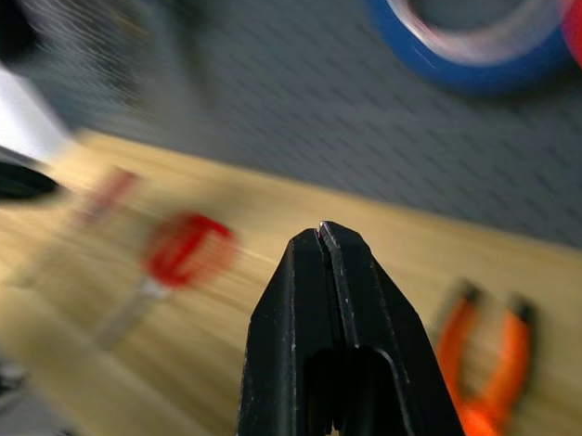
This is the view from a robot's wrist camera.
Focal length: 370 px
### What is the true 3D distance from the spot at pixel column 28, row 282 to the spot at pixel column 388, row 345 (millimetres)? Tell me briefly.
Close to 446 mm.

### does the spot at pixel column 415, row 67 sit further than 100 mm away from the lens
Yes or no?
Yes.

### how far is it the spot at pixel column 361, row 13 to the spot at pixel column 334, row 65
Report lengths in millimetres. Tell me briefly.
Close to 49 mm.

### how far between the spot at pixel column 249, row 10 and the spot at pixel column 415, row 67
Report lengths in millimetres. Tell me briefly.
They're about 137 mm apart.

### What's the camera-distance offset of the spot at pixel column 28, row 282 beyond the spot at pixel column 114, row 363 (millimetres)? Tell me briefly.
The spot at pixel column 28, row 282 sits 81 mm further back.

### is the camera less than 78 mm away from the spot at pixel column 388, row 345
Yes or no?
Yes.

